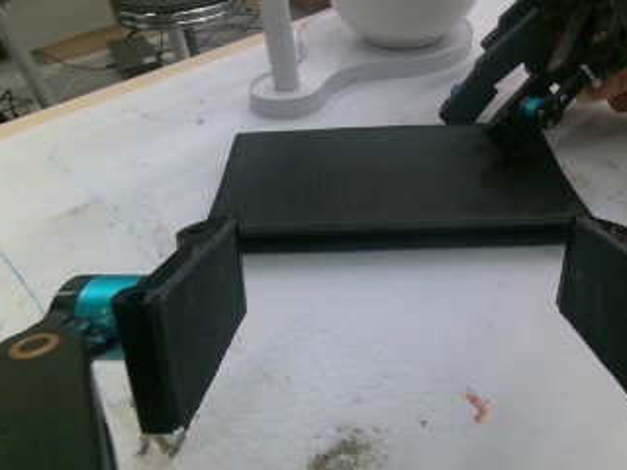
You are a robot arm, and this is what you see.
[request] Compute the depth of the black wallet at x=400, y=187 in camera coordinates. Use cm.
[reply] 22.7 centimetres, roughly.
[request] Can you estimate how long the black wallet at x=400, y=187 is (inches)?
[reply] My estimate is 7.3 inches.
